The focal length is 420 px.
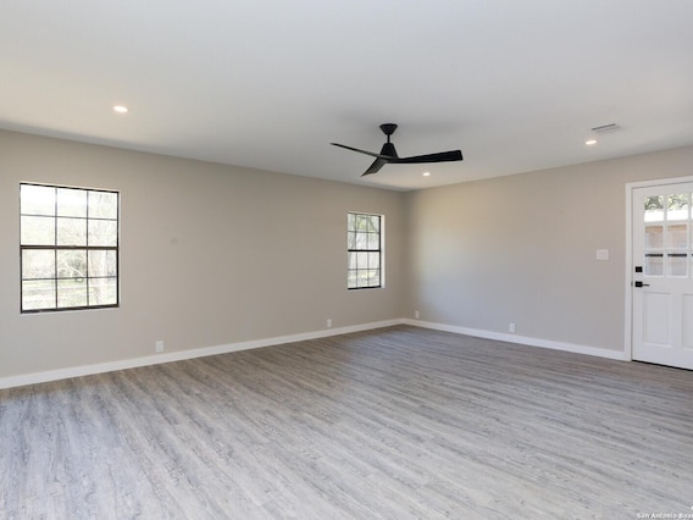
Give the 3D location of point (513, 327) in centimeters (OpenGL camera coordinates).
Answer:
(251, -102, -626)

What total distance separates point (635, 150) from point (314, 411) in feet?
15.3

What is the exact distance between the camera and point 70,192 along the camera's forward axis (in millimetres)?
4588

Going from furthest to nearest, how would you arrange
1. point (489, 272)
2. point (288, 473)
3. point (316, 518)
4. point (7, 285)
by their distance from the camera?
point (489, 272)
point (7, 285)
point (288, 473)
point (316, 518)

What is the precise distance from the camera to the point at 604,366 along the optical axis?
485cm

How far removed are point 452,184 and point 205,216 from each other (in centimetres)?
399

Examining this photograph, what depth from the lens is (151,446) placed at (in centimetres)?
286

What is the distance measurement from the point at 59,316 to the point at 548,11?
503cm

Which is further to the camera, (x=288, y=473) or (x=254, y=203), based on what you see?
(x=254, y=203)

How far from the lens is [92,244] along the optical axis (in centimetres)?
469

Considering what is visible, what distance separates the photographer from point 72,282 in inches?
181

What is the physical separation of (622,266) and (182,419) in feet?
17.2

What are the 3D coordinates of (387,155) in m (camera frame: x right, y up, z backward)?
(0.38, 0.98, -3.90)

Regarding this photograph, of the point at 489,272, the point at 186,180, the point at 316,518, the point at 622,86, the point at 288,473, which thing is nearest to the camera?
the point at 316,518

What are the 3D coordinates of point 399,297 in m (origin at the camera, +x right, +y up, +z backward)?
(1.00, -0.70, -7.81)

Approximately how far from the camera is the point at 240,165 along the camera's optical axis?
572 centimetres

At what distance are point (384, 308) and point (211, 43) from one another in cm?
575

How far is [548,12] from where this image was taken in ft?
6.98

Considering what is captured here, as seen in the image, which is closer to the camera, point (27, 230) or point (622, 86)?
point (622, 86)

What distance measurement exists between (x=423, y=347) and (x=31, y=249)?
4788 mm

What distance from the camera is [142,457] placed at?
2.71 m

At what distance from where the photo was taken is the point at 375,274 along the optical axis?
24.9ft

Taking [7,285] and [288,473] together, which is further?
[7,285]
